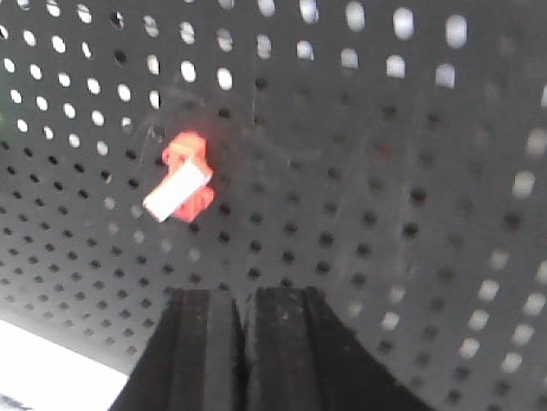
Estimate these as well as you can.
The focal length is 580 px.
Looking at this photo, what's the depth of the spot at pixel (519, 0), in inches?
7.0
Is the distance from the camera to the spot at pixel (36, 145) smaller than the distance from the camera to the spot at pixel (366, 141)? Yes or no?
No.
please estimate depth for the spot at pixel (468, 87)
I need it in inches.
7.7
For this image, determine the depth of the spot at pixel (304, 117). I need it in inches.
8.9
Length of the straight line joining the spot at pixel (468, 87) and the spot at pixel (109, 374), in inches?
11.4
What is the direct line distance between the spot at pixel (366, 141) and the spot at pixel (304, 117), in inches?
1.0
